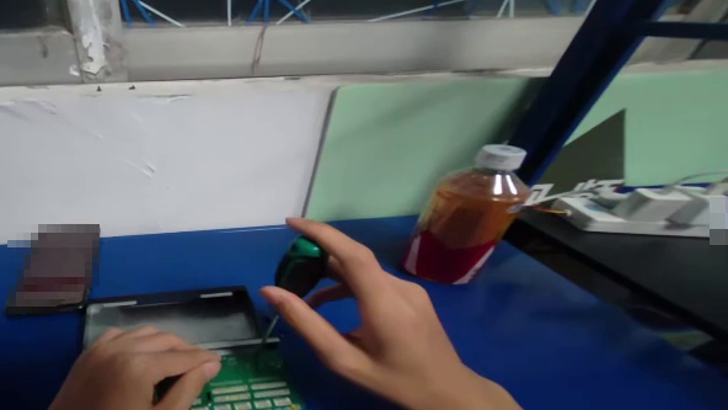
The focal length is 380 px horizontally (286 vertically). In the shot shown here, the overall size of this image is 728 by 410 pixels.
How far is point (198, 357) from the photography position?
0.24m

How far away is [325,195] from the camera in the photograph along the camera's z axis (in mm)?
524

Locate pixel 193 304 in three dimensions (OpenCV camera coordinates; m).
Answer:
(-0.153, 0.131, 0.347)

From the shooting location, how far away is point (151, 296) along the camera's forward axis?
1.021 ft

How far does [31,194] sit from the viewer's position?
32.1 cm

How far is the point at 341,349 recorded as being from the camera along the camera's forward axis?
0.23m

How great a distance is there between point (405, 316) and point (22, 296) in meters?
0.32

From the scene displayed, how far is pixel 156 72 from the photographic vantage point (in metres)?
0.40

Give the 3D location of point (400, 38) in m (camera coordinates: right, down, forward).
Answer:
(0.041, -0.274, 0.539)

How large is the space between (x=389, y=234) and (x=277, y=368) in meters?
0.31

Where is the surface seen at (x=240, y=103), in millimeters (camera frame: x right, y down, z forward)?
(-118, -141, 387)

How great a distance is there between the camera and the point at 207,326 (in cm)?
33.0

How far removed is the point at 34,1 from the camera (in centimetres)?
27.8

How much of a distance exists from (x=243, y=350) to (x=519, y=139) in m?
0.44

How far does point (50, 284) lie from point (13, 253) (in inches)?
2.26

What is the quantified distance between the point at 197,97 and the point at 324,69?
0.20 meters

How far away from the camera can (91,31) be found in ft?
1.00
